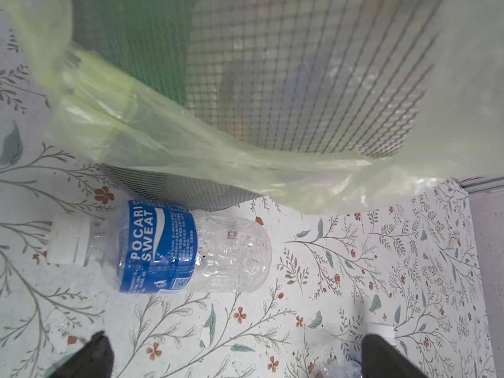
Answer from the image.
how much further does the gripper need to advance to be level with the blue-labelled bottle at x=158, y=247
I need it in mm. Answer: 77 mm.
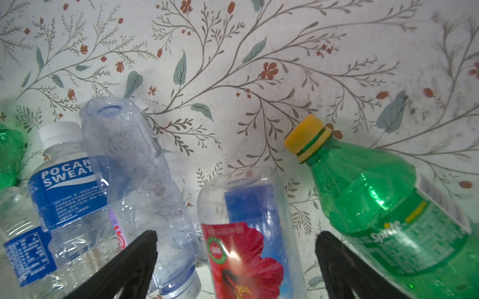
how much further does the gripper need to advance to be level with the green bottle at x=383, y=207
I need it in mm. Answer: 8 mm.
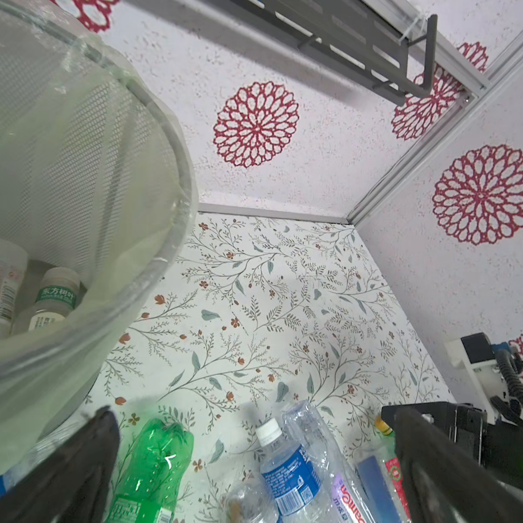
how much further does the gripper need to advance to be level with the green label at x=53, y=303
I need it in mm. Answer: 214 mm.
